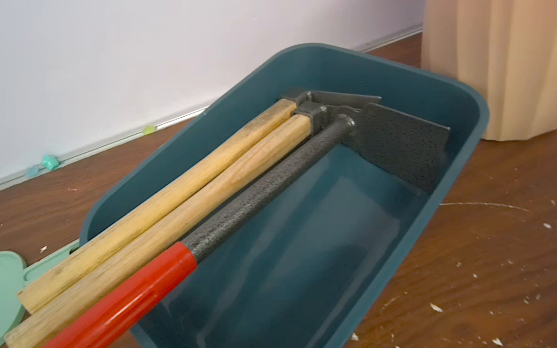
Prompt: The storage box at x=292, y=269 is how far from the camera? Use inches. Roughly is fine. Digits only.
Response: 12

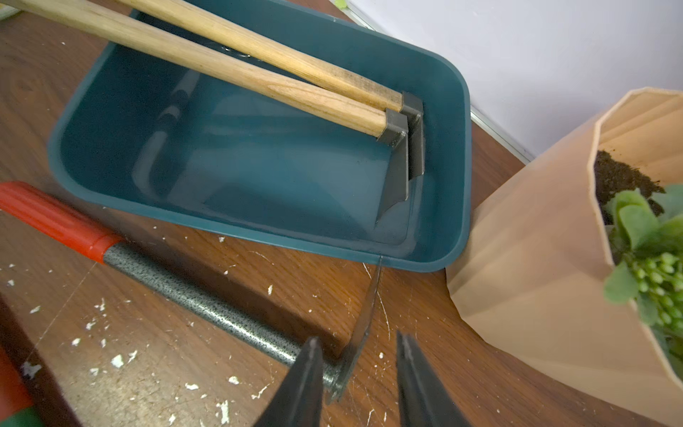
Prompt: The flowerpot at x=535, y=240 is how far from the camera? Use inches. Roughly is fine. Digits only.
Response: 6

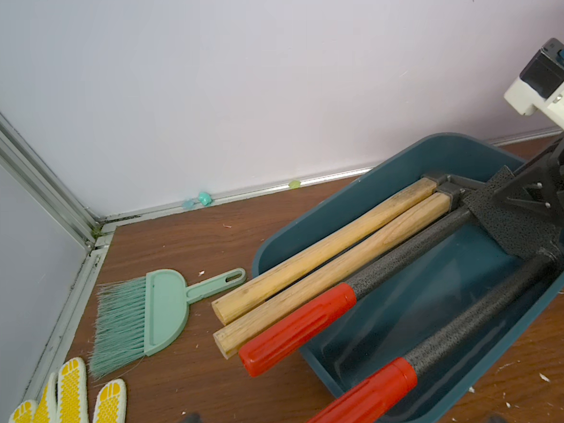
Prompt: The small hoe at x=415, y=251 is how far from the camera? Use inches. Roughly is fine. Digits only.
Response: 13

